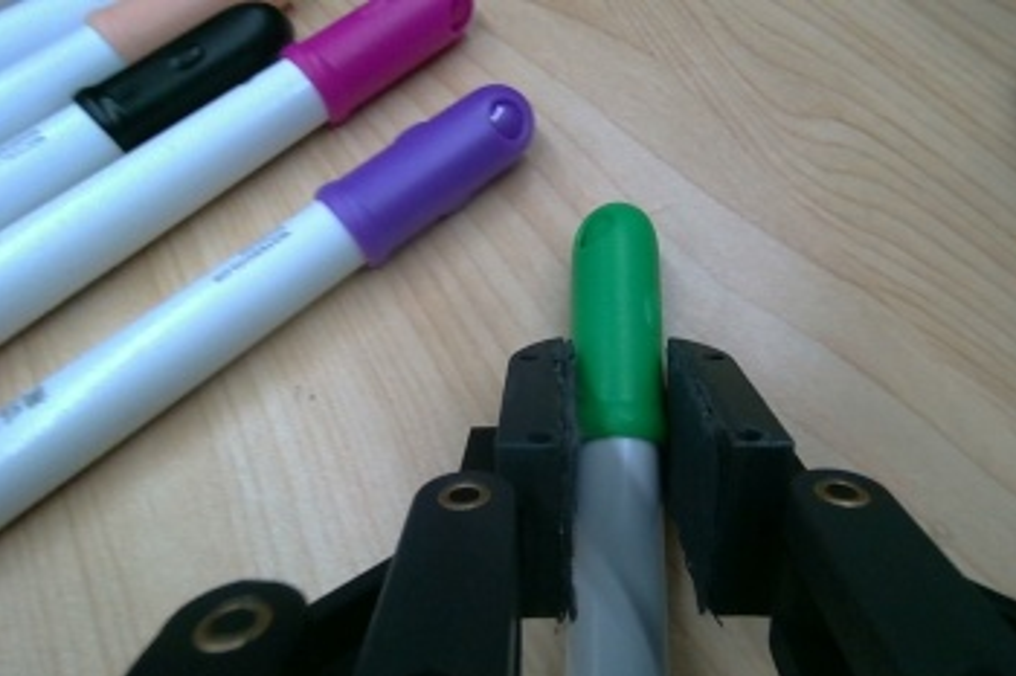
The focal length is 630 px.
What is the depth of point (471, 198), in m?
0.14
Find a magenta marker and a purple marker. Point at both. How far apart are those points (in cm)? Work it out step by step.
Magenta marker: at (56, 250), depth ≈ 11.5 cm
Purple marker: at (79, 413), depth ≈ 10.1 cm
Difference across the image ≈ 3.2 cm
Depth difference = 11.5 - 10.1 = 1.4 cm
Total distance = √(difference across the image² + depth difference²) = √(3.2² + 1.4²) = 3.5 cm
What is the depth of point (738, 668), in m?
0.10
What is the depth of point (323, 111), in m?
0.14
